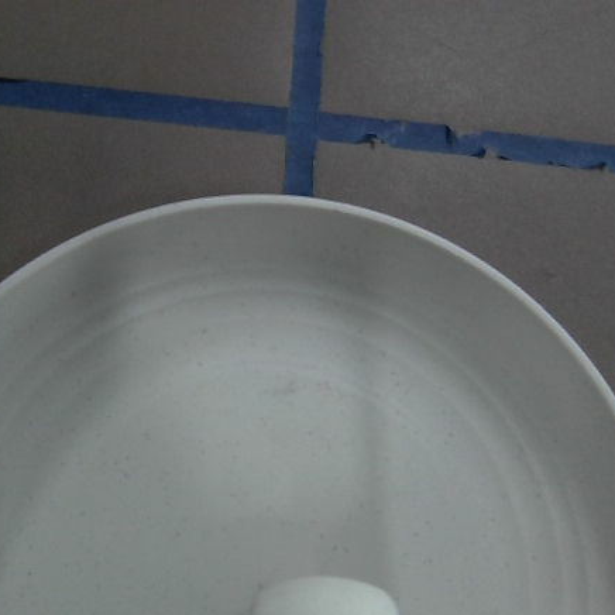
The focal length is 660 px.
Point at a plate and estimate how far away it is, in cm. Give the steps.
Position in the image: (223, 398)
Endpoints: (254, 196), (254, 594)
Apparent size = 594 − 196 = 398 px
True size ≈ 10.5 cm
Distance = focal length × true size ÷ apparent size = 660 × 10.5 ÷ 398 = 17.4 cm
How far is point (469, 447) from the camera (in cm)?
18.5
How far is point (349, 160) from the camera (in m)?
0.208
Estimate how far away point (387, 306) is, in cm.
18.6
